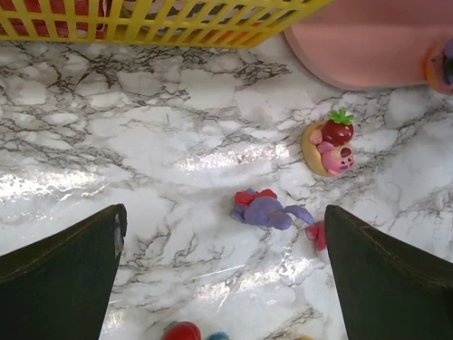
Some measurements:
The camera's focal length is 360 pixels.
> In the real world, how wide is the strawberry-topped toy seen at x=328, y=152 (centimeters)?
about 4.9 centimetres
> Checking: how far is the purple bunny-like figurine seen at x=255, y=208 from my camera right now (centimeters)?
about 31.8 centimetres
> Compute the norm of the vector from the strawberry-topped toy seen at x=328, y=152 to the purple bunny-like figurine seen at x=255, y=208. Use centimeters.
about 10.7 centimetres
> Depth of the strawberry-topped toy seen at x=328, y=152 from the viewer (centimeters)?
about 36.9 centimetres
